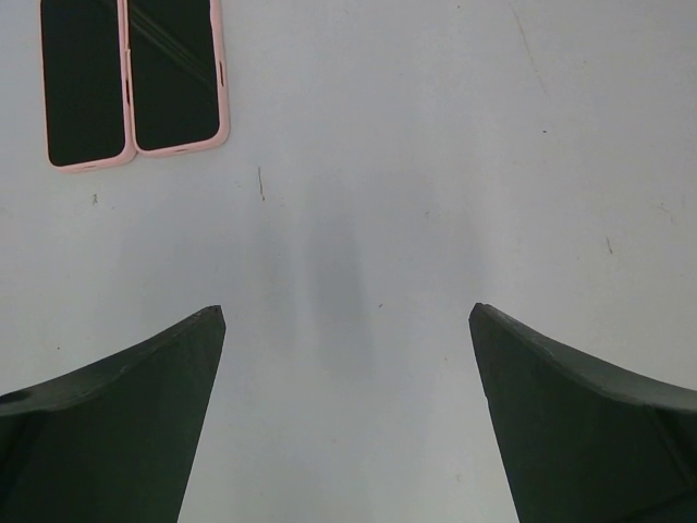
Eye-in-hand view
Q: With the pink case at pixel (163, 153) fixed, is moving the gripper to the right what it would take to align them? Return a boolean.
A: false
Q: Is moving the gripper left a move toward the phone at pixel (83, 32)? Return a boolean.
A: true
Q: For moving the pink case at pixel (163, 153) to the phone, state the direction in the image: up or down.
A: up
